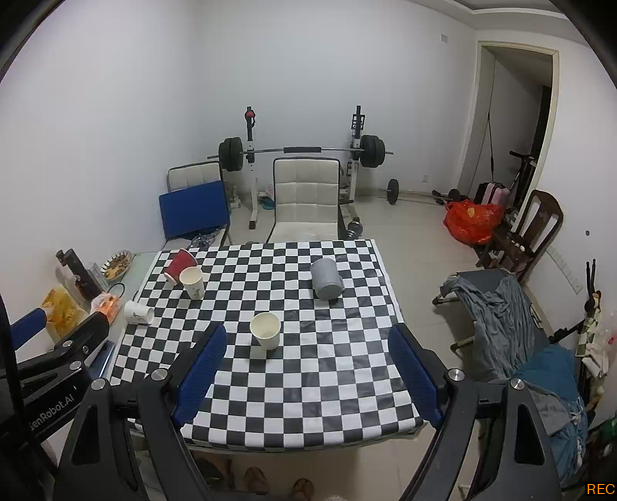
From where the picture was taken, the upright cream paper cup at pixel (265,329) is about 59.0 cm away.
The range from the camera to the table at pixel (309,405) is 50.4 cm.
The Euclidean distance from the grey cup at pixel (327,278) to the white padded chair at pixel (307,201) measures 91.6 cm.
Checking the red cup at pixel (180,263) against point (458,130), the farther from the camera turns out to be point (458,130).
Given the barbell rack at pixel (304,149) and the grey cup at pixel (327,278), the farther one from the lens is the barbell rack.
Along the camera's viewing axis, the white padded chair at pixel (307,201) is 151.1 cm out.
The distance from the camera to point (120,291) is 74.5 cm.
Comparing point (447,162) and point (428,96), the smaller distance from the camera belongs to point (428,96).
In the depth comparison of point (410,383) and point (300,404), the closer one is point (410,383).
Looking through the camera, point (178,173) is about 142.9 cm away.
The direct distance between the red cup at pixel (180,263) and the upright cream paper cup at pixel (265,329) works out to 41.7 cm.
